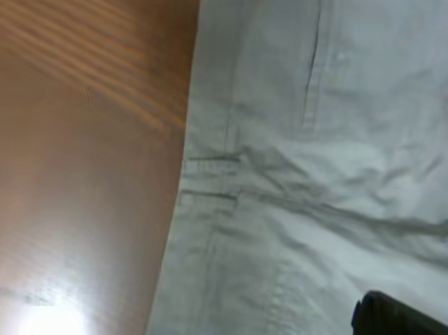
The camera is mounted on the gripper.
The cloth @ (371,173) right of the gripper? yes
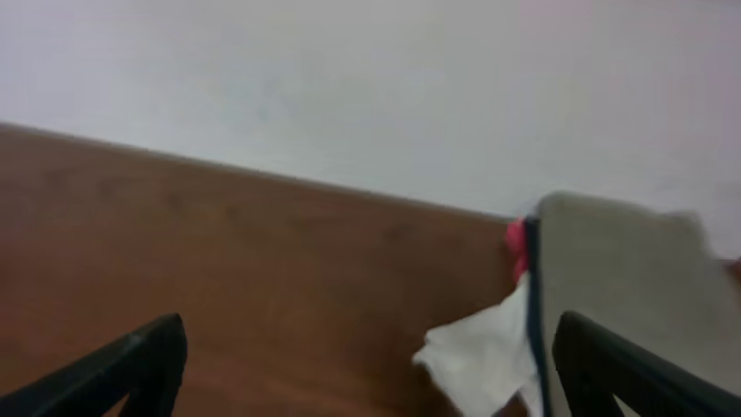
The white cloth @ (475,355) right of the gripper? yes
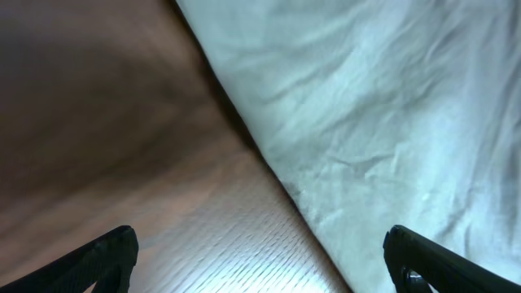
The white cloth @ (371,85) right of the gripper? yes
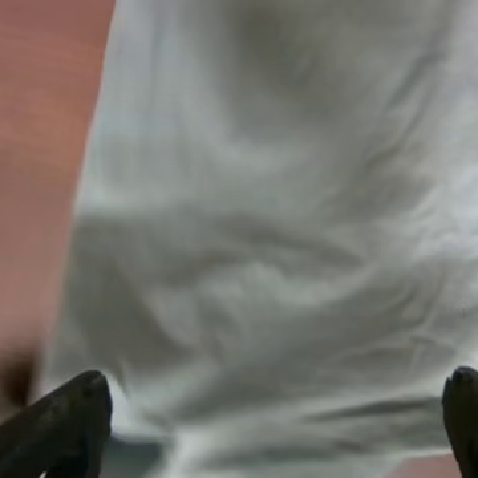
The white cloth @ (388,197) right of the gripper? yes
